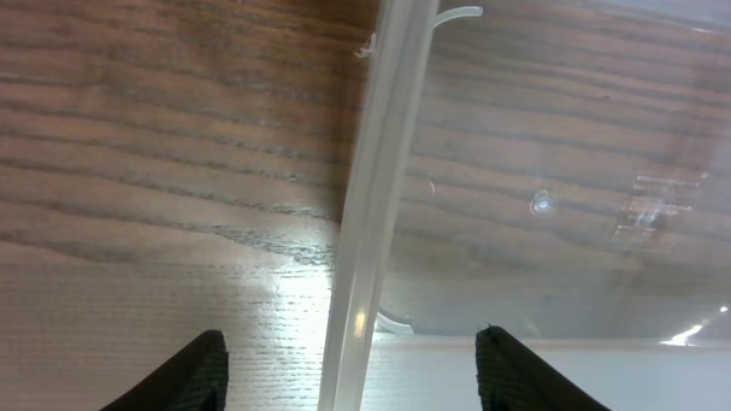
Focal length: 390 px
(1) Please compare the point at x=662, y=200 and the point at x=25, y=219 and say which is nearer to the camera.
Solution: point at x=25, y=219
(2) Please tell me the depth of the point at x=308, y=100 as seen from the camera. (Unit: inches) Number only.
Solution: 5.8
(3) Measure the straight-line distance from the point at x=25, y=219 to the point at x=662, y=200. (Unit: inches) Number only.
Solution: 10.9
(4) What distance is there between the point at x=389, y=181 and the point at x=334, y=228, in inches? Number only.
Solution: 1.2
